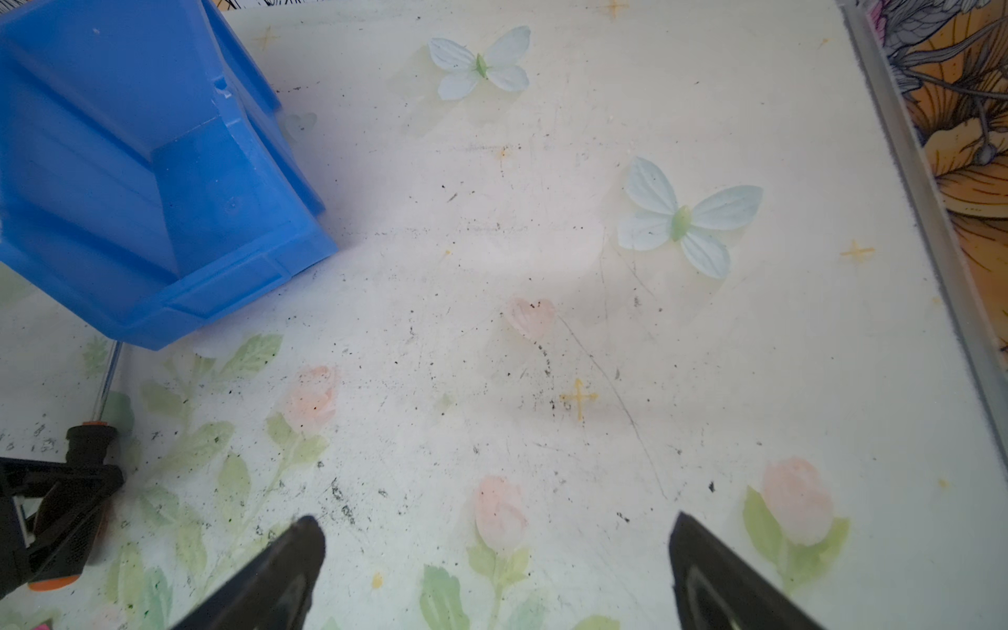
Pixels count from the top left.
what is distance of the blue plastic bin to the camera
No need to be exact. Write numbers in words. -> Thirty-four centimetres.
